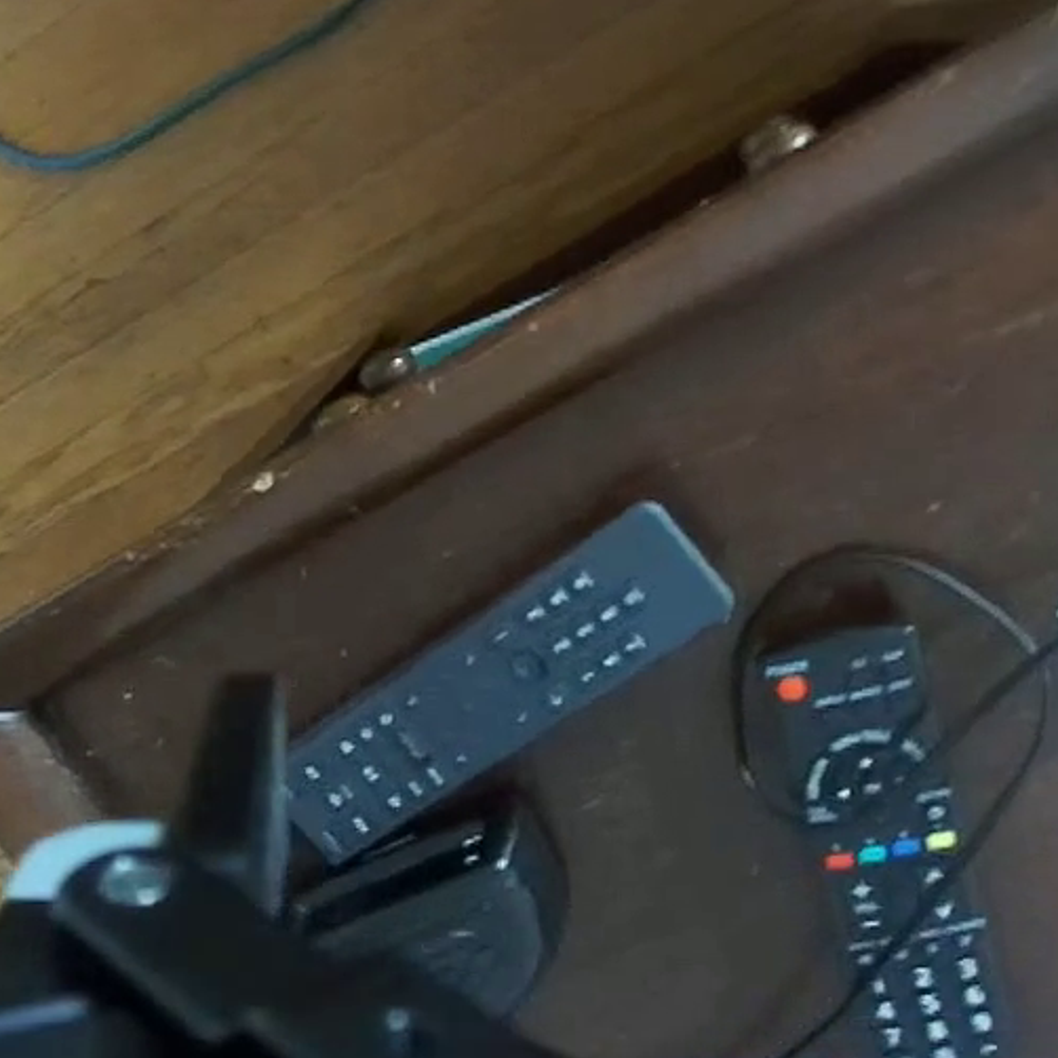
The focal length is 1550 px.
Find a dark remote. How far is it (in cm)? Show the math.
Pixel: (618, 605)
Endpoints: (459, 626), (535, 740)
Size in the image = √((535 - 459)² + (740 - 626)²) = 137 px
Real size ≈ 4.6 cm
Distance = focal length × real size / size in the image = 1550 × 4.6 / 137 = 52.0 cm
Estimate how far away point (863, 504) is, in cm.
48.6
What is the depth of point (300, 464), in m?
0.487
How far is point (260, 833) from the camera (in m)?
0.132
